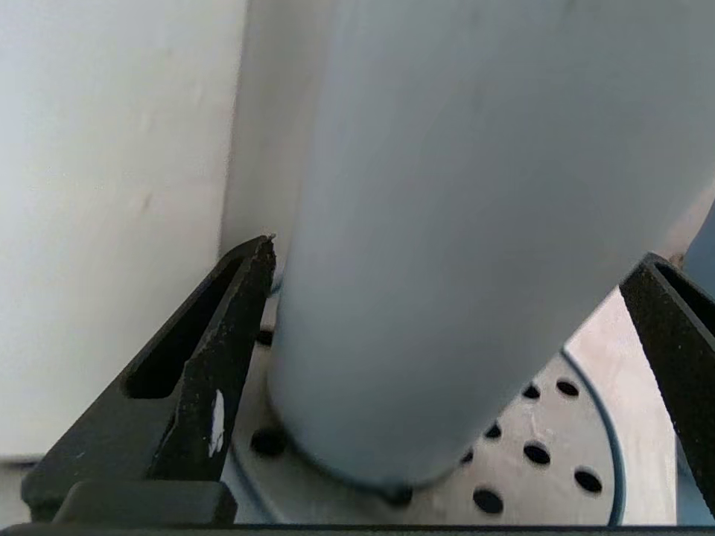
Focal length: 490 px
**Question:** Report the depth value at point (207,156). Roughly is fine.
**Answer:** Around 11 cm

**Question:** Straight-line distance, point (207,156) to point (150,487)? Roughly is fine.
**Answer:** Around 7 cm

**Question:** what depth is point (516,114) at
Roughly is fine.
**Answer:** Around 6 cm

